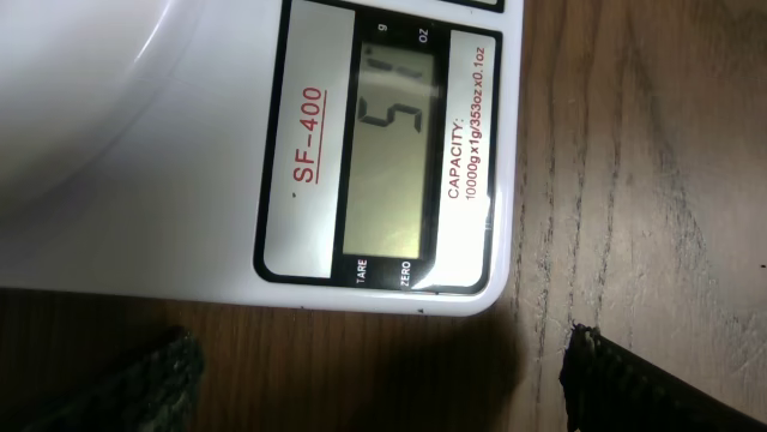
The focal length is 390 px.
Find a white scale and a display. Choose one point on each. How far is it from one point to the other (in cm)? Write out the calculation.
White scale: pixel (259, 144), depth ≈ 9.0 cm
Display: pixel (396, 88), depth ≈ 9.7 cm
Gap across the image ≈ 3.5 cm
Depth gap = 9.7 − 9.0 = 0.7 cm
Total distance = √(gap across the image² + depth gap²) = √(3.5² + 0.7²) = 3.6 cm
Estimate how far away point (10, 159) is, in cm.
7.1
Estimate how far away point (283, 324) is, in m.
0.108
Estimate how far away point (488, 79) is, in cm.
10.2
